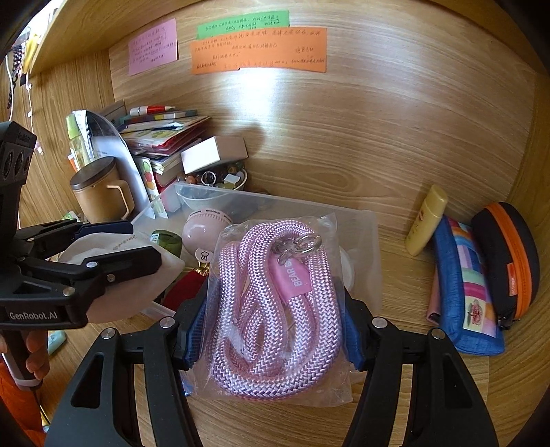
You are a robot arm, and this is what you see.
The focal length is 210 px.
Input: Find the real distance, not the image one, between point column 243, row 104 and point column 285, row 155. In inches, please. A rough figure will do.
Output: 4 inches.
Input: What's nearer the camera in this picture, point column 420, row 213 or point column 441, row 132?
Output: Point column 441, row 132.
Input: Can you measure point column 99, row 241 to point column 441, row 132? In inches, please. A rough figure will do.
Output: 15 inches.
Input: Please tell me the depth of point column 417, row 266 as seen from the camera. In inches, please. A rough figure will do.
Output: 10 inches.
